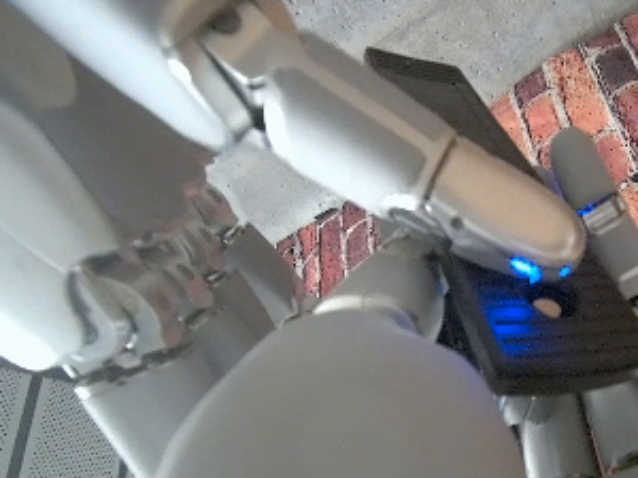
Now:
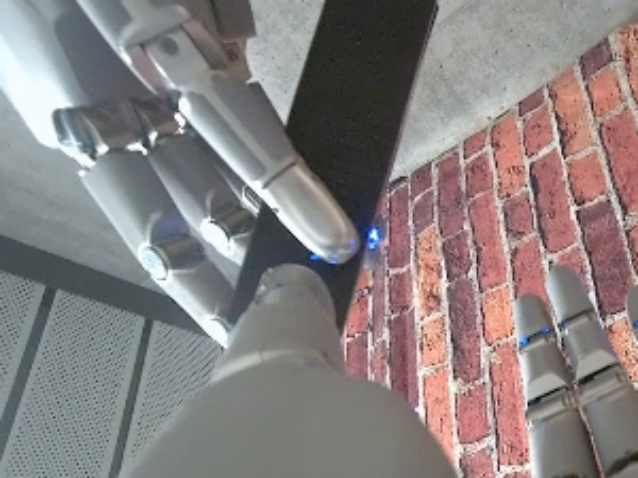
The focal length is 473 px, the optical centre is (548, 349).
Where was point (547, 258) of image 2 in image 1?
hidden
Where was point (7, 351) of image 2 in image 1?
out of view
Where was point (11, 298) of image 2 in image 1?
out of view
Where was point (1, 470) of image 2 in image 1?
out of view
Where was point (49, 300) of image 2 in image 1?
out of view
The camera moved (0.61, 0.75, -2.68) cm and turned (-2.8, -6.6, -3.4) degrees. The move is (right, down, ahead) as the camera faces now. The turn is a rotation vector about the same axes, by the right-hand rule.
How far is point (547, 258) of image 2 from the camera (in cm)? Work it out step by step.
Same point in image 1: hidden, so can't triangulate
Estimated depth ≈ 76.4 cm
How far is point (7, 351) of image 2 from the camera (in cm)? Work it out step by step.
Same point in image 1: out of view, so can't triangulate
Estimated depth ≈ 102.3 cm
